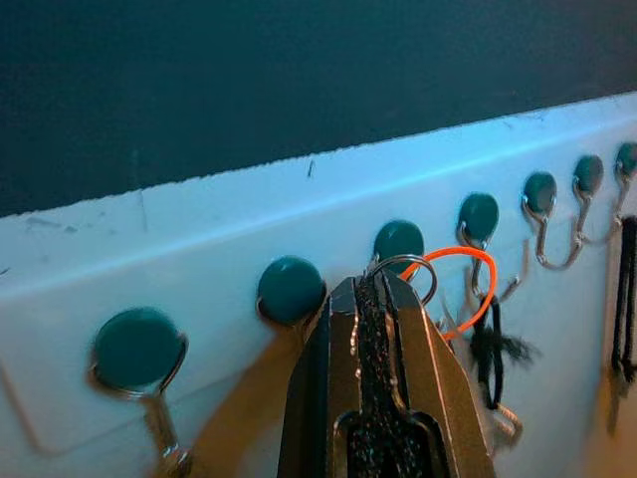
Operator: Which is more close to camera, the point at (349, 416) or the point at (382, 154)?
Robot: the point at (349, 416)
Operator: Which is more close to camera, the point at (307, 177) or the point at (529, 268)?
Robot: the point at (307, 177)
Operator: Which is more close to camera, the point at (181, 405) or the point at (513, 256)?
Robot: the point at (181, 405)
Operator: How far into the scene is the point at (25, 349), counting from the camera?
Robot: 3.3 inches
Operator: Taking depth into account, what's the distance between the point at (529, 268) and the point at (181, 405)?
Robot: 5.9 inches
